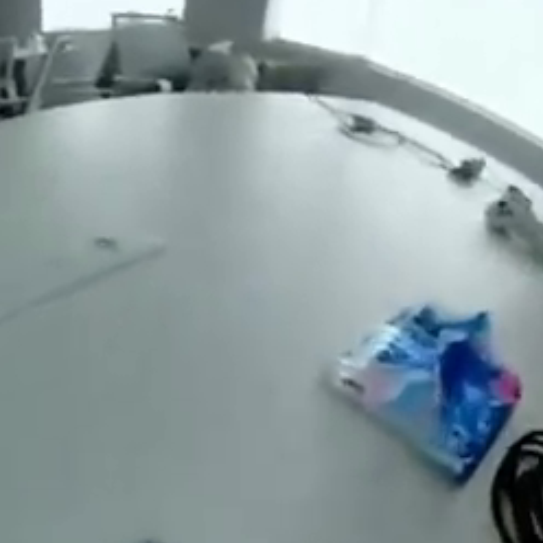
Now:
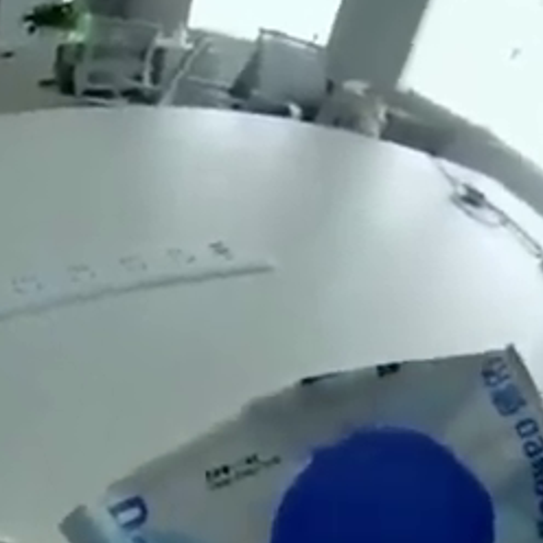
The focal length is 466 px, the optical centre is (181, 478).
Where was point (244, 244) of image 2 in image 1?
[131, 232]
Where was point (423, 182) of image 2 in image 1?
[309, 122]
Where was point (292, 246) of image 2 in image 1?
[183, 220]
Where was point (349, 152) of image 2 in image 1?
[226, 111]
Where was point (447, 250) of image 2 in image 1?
[349, 183]
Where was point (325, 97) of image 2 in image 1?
[191, 65]
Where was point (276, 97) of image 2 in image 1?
[143, 77]
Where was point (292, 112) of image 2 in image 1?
[162, 87]
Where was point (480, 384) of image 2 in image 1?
moved
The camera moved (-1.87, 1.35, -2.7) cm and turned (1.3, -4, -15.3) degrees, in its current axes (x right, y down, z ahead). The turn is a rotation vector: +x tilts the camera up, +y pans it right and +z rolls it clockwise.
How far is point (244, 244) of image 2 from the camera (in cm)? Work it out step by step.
Match in image 1: (131, 232)
Lens distortion: too large to triangulate
Depth by eye ≈ 38.2 cm
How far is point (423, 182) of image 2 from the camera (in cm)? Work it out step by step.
Match in image 1: (309, 122)
Lens distortion: too large to triangulate
Depth by eye ≈ 73.0 cm
